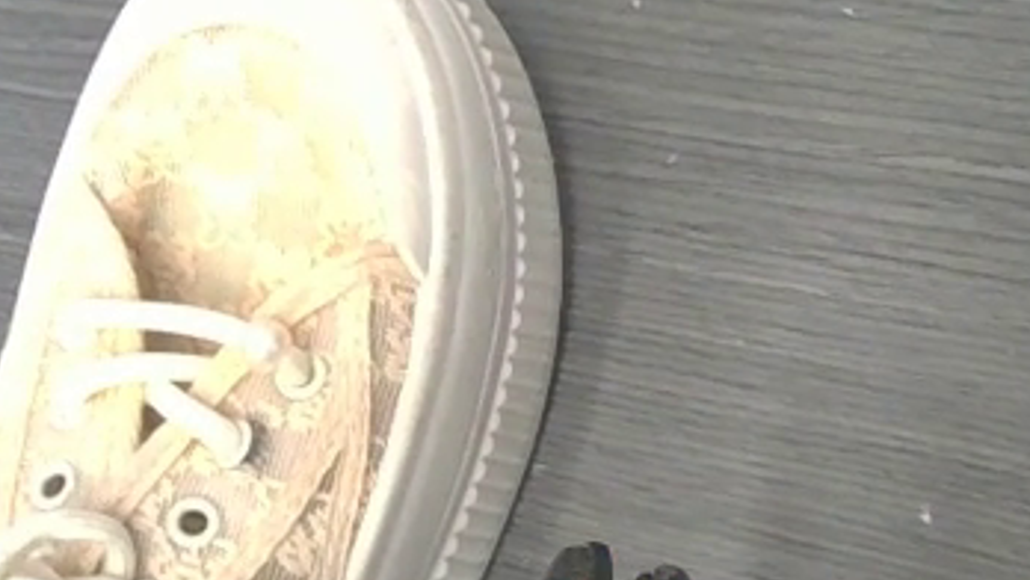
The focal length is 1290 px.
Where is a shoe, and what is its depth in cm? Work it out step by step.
Position in the image: (285, 318)
Opposite edges: (10, 329), (518, 480)
Size in the image = √((518 - 10)² + (480 - 329)²) = 530 px
Real size ≈ 9.8 cm
Depth = focal length · real size / size in the image = 1290 · 9.8 / 530 = 23.9 cm
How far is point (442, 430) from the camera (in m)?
0.231
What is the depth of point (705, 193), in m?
0.259
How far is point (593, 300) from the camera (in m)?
0.263
